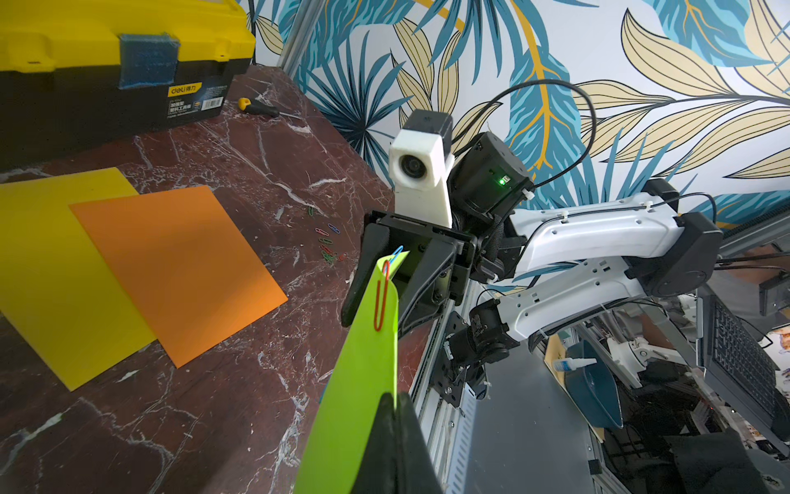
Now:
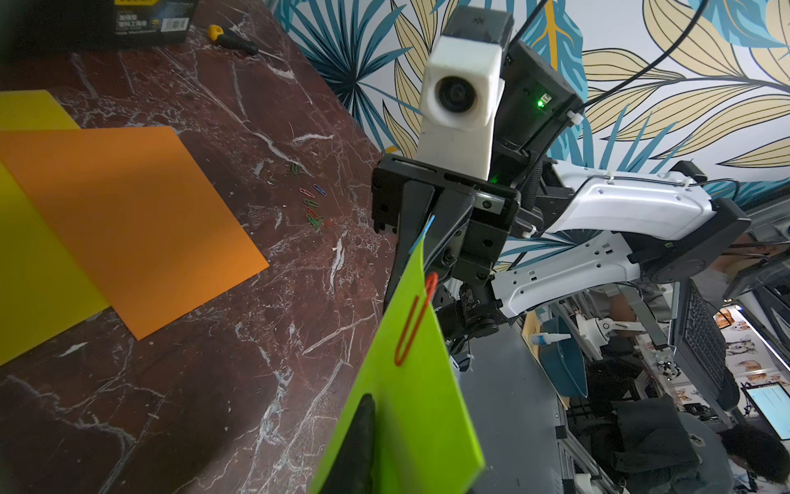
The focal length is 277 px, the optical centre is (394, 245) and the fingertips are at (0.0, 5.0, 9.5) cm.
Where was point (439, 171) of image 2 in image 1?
[411, 220]
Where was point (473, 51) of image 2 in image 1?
[421, 138]
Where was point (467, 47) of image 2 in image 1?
[417, 136]
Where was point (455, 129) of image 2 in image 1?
[416, 189]
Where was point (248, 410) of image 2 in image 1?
[268, 432]
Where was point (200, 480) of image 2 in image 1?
out of view
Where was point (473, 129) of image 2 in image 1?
[428, 189]
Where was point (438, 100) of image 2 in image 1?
[401, 170]
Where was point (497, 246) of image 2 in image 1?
[461, 280]
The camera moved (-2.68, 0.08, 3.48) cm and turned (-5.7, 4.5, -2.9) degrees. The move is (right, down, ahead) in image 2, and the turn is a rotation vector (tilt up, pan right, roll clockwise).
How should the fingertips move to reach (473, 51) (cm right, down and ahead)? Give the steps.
Same point in image 1: (421, 138)
Lens distortion: small
Without the rotation = (421, 138) rotated by (5.7, -4.5, 2.9) degrees = (406, 107)
Parallax in x = 406 - 473 = -67 px
Pixels from centre = 406 - 394 = 12 px
Depth = (focal length * move right - pixels from centre * move ahead) / parallax = (277 * (-2.68) - 12 * 3.48) / (-67) = (-742.36 - 41.76) / (-67) = -784.12 / (-67) = 11.7 cm
Right of the camera ≈ 3.4 cm
Down from the camera ≈ -7.7 cm
From the fingertips = (right, down, depth) - fingertips = (3.4, -7.7, 11.7) - (0.0, 5.0, 9.5) = (3.4, -12.7, 2.2) cm
Between the fingers? no
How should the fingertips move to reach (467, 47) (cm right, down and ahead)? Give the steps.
Same point in image 1: (417, 136)
Lens distortion: small
Without the rotation = (417, 136) rotated by (5.7, -4.5, 2.9) degrees = (402, 104)
Parallax in x = 402 - 467 = -65 px
Pixels from centre = 402 - 394 = 8 px
Depth = (focal length * move right - pixels from centre * move ahead) / parallax = (277 * (-2.68) - 8 * 3.48) / (-65) = (-742.36 - 27.84) / (-65) = -770.2 / (-65) = 11.8 cm
Right of the camera ≈ 3.1 cm
Down from the camera ≈ -7.9 cm
From the fingertips = (right, down, depth) - fingertips = (3.1, -7.9, 11.8) - (0.0, 5.0, 9.5) = (3.1, -12.9, 2.3) cm
Between the fingers? no
